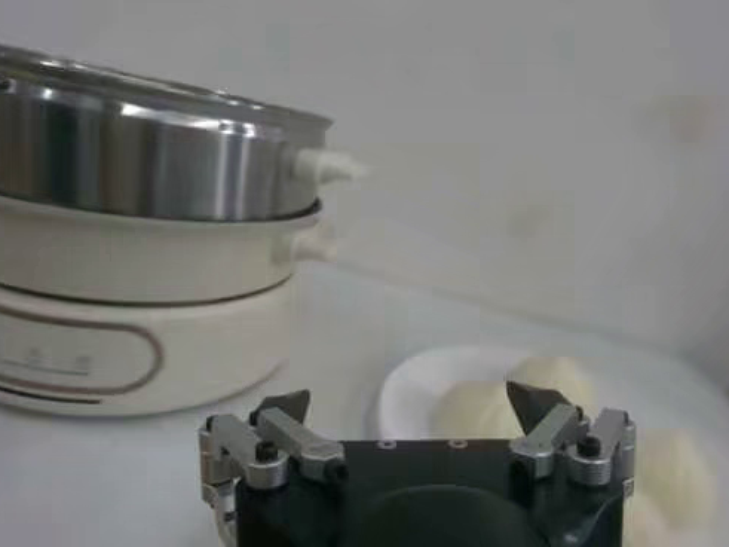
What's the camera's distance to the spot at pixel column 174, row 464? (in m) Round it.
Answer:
0.33 m
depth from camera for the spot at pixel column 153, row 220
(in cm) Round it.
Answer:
27 cm
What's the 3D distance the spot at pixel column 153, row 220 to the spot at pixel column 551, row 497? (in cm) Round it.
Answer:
24 cm
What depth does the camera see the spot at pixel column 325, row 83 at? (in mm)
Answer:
705 mm
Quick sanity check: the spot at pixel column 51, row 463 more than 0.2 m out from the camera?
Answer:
Yes
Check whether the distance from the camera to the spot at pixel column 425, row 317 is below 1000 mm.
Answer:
Yes
